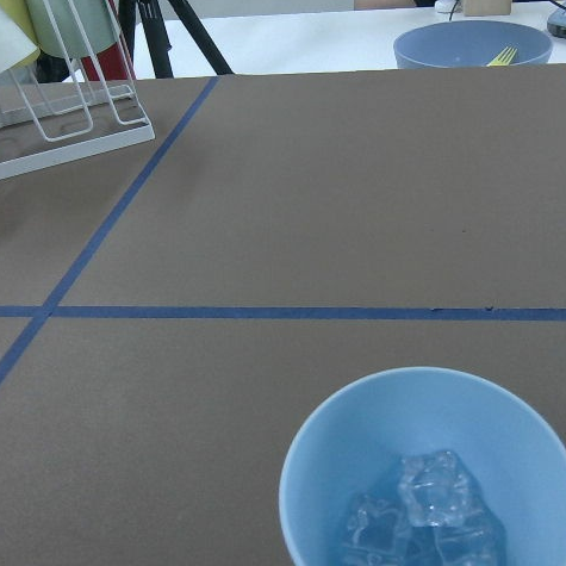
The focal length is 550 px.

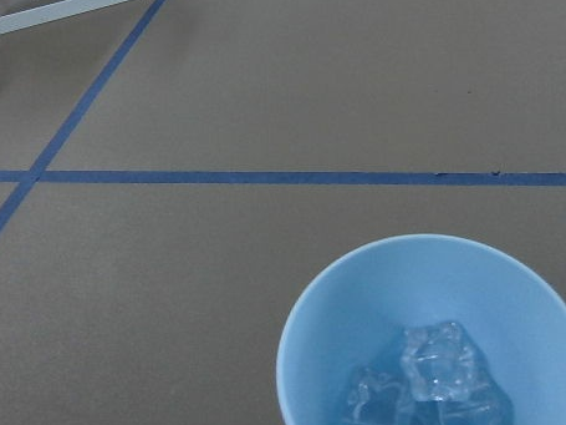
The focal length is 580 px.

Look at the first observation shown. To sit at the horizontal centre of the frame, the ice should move left.
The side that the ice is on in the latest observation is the right.
